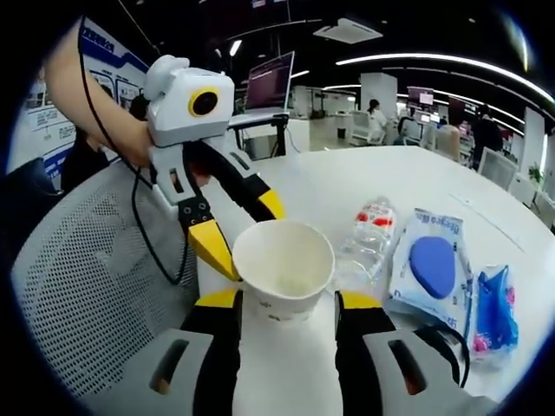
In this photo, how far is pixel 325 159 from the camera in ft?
1.826

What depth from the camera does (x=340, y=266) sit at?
0.549 ft

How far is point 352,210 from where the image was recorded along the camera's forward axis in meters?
0.305

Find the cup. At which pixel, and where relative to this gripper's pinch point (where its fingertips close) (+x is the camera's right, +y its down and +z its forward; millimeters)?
(284, 269), offset (-13, -9, 13)

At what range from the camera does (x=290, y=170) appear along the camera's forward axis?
1.591 ft

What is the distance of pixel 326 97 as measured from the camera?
4.646 m

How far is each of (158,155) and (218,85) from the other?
0.077 m

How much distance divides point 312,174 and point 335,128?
474.1 cm

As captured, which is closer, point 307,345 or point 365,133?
point 307,345

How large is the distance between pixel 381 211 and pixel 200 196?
19.1cm

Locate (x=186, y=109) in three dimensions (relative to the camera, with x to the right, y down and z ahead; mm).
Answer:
(-78, -80, 112)

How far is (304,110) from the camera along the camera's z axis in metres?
4.869

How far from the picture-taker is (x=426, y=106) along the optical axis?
2143 millimetres

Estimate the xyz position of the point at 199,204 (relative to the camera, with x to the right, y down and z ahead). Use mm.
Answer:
(-63, -5, 123)

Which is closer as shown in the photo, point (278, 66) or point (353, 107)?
point (278, 66)

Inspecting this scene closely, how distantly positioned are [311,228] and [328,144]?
4247 millimetres

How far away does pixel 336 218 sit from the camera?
0.934 ft
